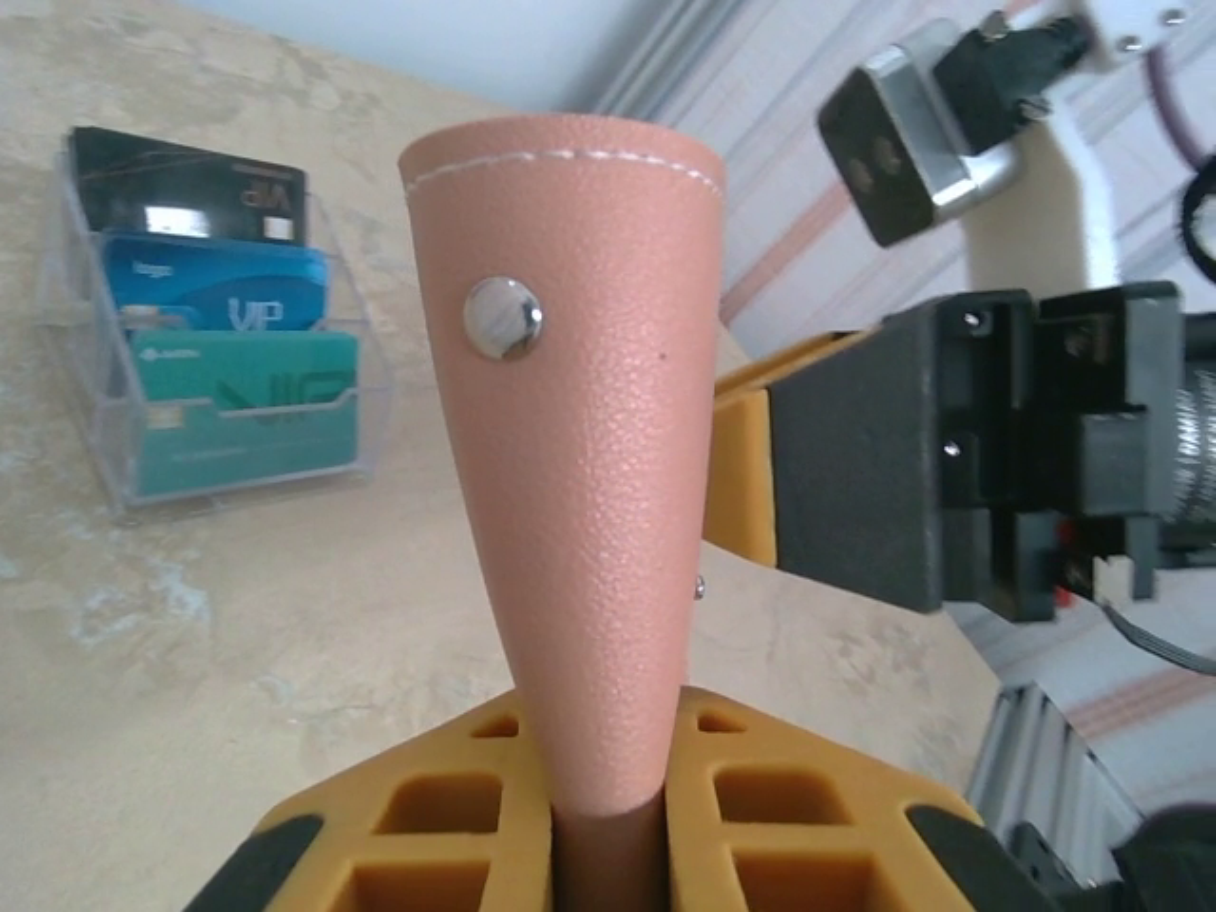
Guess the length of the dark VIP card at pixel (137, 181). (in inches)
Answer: 3 in.
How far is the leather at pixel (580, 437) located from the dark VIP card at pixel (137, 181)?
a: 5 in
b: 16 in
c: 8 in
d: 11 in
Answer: d
